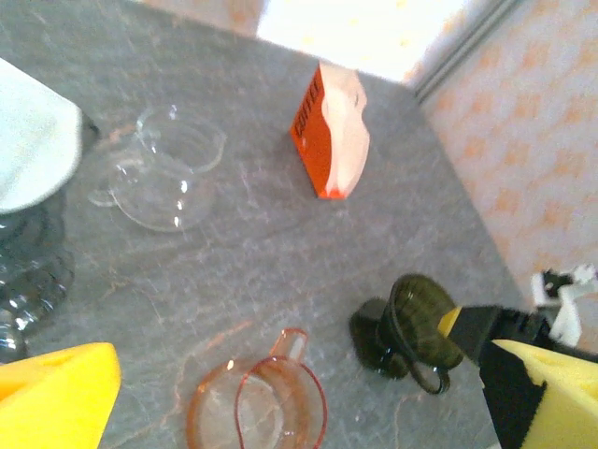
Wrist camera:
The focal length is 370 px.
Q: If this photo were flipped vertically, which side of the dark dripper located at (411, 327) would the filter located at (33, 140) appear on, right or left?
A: left
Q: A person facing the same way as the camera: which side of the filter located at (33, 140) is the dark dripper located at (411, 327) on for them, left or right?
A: right
